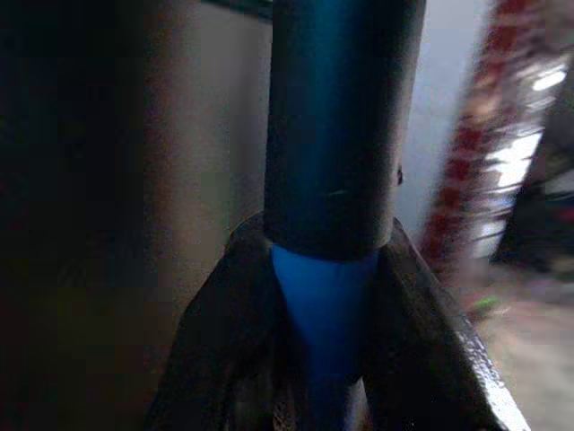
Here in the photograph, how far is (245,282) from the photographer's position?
6.2cm

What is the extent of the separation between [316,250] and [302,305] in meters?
0.011

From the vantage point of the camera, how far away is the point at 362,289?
65 mm

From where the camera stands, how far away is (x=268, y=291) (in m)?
0.063

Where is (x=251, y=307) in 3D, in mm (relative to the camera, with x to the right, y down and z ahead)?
(-6, 15, 59)

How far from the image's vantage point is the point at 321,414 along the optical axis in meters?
0.075

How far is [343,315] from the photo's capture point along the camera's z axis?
0.215 ft

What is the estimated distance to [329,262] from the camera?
2.43 inches

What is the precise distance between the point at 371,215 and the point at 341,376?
0.034m

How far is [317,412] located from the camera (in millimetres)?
74

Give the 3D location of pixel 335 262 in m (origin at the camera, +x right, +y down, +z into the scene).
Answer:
(0.008, 0.009, 0.062)

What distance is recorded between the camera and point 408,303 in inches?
2.37

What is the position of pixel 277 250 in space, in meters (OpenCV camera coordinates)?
(-0.002, 0.007, 0.066)

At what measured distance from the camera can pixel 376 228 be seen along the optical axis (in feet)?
0.204
